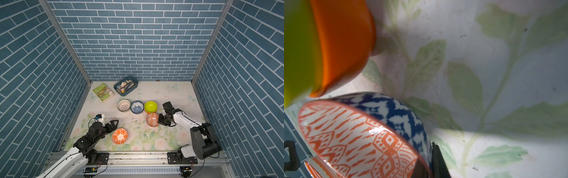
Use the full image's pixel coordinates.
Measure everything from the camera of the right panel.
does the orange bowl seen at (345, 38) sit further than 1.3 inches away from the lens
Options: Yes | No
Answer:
Yes
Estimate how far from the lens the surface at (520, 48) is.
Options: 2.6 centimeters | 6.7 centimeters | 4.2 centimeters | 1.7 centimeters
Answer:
6.7 centimeters
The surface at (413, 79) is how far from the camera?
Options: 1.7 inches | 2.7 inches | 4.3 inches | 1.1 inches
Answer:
4.3 inches
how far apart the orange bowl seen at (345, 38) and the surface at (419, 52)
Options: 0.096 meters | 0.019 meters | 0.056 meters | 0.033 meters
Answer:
0.056 meters
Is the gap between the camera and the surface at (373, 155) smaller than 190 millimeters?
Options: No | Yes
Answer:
Yes
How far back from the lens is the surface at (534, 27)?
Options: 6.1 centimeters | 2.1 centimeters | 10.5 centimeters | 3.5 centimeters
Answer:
6.1 centimeters
